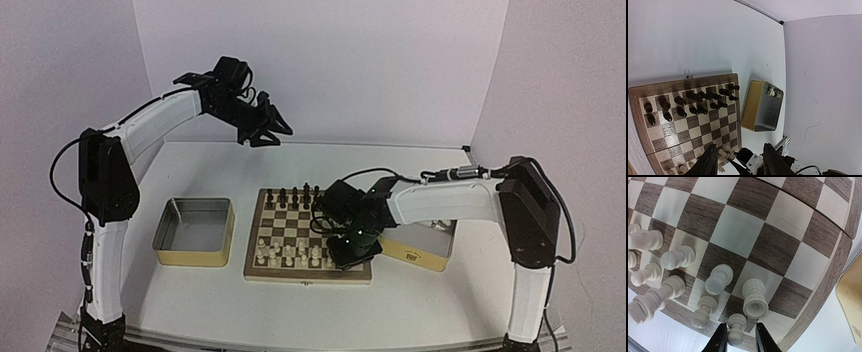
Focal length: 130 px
My fingers reach the board near (x=737, y=229) once I move 0 centimetres left, 7 centimetres up and 3 centimetres forward.
